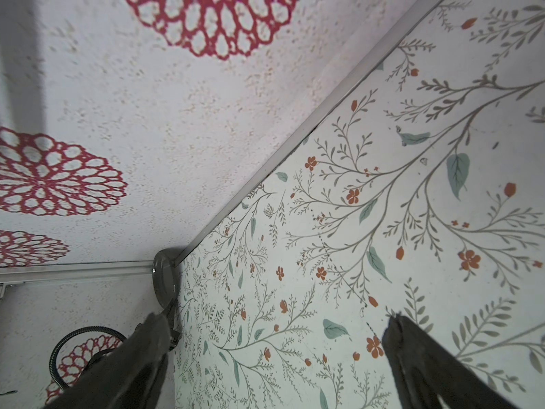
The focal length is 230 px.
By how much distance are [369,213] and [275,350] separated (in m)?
0.217

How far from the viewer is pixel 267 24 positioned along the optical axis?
0.745ft

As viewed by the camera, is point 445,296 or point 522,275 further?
point 445,296

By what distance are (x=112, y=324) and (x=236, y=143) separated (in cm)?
61.3

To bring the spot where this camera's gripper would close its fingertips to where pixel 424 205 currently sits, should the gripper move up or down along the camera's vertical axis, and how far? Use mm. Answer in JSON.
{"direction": "up", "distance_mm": 47}

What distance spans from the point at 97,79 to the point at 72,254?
1.650 ft

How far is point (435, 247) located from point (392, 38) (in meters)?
0.194

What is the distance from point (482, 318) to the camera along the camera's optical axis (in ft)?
0.494

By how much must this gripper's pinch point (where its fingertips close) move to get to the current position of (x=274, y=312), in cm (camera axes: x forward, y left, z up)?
(22.7, 0.0, -9.2)

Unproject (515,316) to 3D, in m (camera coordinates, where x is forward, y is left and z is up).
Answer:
(0.138, -0.153, -0.066)

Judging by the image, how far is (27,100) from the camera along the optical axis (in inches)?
9.68

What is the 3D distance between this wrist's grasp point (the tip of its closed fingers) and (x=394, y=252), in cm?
14.9

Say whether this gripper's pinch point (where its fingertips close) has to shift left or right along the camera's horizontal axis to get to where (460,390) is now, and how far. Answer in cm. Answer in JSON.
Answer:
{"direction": "right", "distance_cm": 4.7}

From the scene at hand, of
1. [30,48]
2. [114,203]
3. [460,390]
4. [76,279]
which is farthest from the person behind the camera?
[76,279]

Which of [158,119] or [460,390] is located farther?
[158,119]

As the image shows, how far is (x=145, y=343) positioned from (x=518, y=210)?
0.215 meters

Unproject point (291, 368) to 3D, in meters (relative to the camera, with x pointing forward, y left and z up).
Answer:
(0.288, -0.024, -0.191)

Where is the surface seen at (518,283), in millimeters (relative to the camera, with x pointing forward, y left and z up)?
(138, -156, -47)

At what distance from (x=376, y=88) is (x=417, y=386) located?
232 millimetres

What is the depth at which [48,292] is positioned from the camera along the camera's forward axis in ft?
1.962

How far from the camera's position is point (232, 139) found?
356mm

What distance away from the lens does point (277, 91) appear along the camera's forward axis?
0.976 feet

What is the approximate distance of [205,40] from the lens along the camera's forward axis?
0.752 ft

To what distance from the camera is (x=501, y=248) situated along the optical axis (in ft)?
0.477

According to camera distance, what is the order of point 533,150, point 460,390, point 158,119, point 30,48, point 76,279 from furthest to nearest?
point 76,279
point 158,119
point 30,48
point 533,150
point 460,390

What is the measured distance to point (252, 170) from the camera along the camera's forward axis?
0.422 m
